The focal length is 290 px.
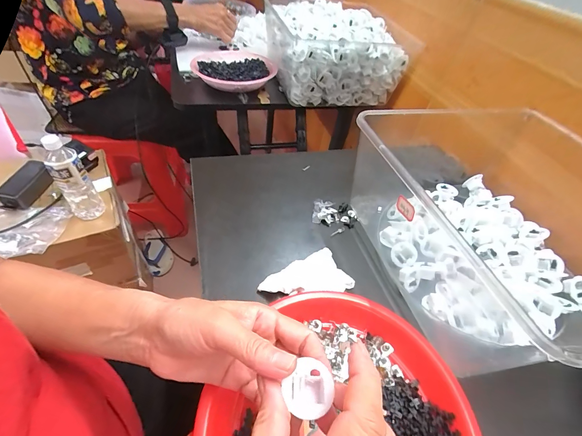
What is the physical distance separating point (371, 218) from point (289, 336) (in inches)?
10.37

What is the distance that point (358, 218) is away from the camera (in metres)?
0.434

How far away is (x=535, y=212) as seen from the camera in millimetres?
458

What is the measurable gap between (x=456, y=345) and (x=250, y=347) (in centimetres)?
24.0

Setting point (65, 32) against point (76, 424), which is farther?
point (65, 32)

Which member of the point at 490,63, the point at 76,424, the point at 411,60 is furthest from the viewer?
the point at 411,60

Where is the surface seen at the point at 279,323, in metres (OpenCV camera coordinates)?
(-0.009, 0.081, 0.224)

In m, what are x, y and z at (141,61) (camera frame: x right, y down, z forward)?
(-0.484, -0.509, 0.942)

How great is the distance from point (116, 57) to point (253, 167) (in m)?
0.671

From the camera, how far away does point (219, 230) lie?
1.285 feet

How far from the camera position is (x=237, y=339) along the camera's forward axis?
0.187 m

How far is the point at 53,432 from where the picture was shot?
23.1cm

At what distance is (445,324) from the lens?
32.6 cm

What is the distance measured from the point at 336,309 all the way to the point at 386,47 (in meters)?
0.537

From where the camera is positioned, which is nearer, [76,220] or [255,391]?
[255,391]

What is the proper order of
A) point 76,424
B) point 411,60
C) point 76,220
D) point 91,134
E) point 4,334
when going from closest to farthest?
point 4,334 < point 76,424 < point 411,60 < point 76,220 < point 91,134

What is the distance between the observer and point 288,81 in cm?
63.8

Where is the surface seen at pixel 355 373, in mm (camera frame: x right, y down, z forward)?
(33, 79, 147)

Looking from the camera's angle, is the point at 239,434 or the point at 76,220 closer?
the point at 239,434

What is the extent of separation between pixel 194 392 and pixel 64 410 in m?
0.249

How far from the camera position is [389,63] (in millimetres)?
620

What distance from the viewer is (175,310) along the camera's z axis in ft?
0.682

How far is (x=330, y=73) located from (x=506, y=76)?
1.030 feet
